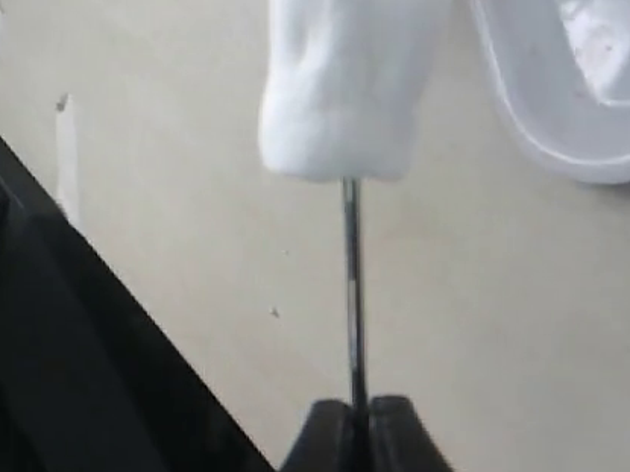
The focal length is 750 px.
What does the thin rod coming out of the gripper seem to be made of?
It seems to be made of shiny metal.
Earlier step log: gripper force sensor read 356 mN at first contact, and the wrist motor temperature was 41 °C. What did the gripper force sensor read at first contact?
The gripper force sensor read 356 mN at first contact.
Which one is closer to the lens, the skewer located at x=351, y=302 or the surface at x=623, y=157, in this image?
The surface at x=623, y=157.
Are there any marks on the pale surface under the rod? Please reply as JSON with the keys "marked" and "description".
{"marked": true, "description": "a few small dark specks and a pale streak near the left side"}
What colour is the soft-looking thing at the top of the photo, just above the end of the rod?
It is white.
